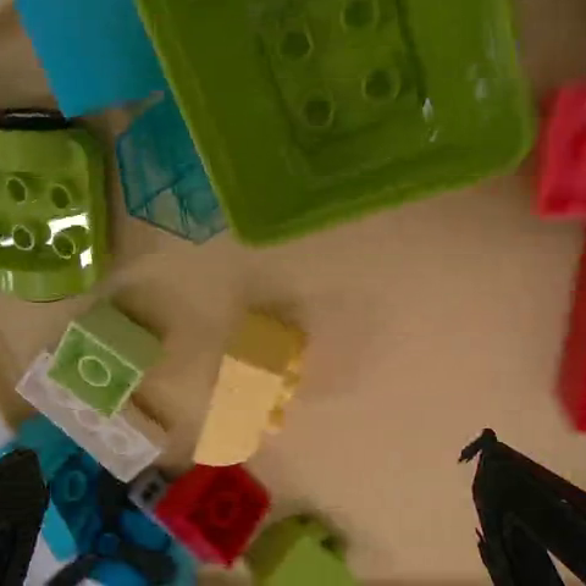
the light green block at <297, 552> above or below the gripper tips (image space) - below
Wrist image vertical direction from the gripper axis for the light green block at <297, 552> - down
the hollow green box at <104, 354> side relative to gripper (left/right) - left
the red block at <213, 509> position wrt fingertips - left by 0.019m / down by 0.092m / forward by 0.067m
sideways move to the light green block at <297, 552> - right by 0.016m
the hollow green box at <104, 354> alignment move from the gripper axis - left by 0.057m / down by 0.024m
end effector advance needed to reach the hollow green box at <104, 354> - 0.079m
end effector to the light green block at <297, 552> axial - 0.060m
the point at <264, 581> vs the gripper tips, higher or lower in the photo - lower
